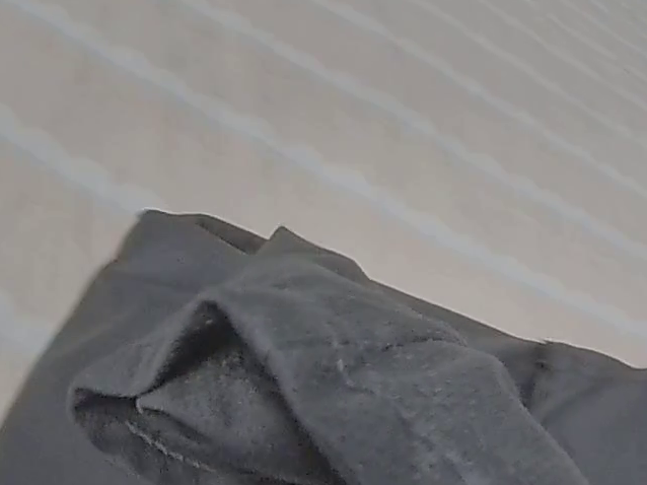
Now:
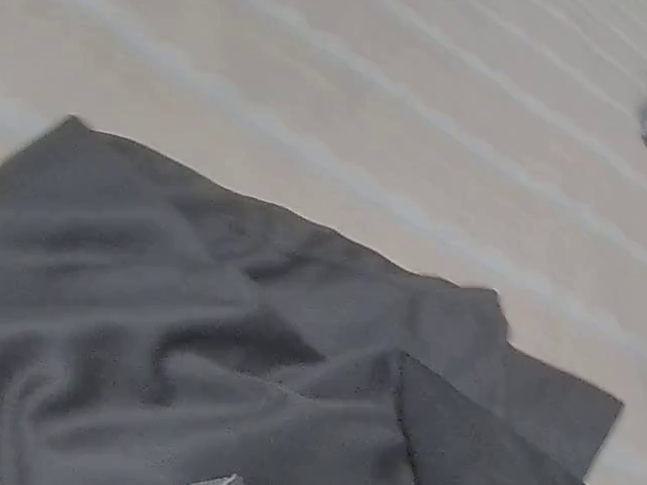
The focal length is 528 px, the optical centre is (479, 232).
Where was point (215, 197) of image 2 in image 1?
[525, 344]
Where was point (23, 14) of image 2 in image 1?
[305, 203]
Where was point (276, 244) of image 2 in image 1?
[582, 373]
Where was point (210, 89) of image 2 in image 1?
[472, 249]
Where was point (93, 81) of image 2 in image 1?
[393, 260]
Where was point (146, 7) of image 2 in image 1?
[395, 179]
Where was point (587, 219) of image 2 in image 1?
out of view
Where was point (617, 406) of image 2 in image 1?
out of view
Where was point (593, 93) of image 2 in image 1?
out of view
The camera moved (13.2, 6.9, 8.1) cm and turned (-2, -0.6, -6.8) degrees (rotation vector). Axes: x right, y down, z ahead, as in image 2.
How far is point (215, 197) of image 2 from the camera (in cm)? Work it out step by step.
In image 1: (525, 344)
Lens distortion: too large to triangulate
Depth by eye ≈ 20.7 cm
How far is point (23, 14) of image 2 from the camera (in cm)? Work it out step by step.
In image 1: (305, 203)
Lens distortion: too large to triangulate
Depth by eye ≈ 19.3 cm
